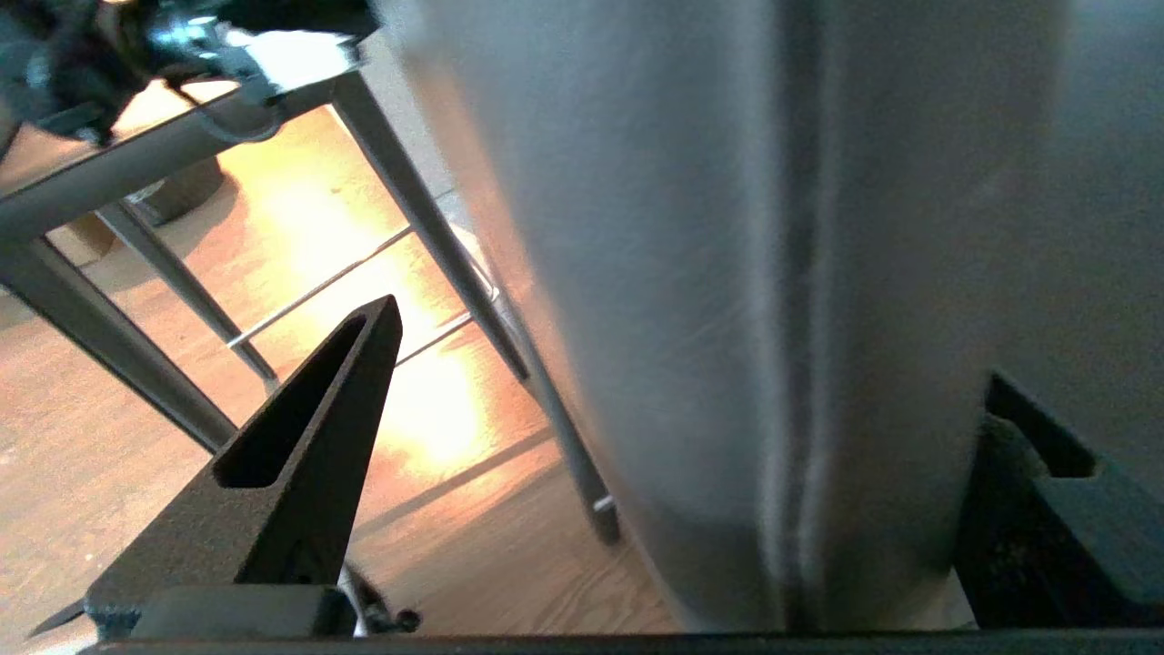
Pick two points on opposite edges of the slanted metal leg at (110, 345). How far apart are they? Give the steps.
True size ≈ 5.8 cm
Edges: (97, 360), (132, 323)
Size in pixels = √((132 - 97)² + (360 - 323)²) = 51 px
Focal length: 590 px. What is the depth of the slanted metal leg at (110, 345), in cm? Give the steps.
Distance = focal length × true size / size in pixels = 590 × 5.8 / 51 = 67.1 cm
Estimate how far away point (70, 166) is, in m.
0.57
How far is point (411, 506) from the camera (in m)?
0.87
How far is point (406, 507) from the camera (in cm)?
87.1
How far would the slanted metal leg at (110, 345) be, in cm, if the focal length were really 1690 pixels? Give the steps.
Distance = focal length × true size / size in pixels = 1690 × 5.8 / 51 = 192.2 cm
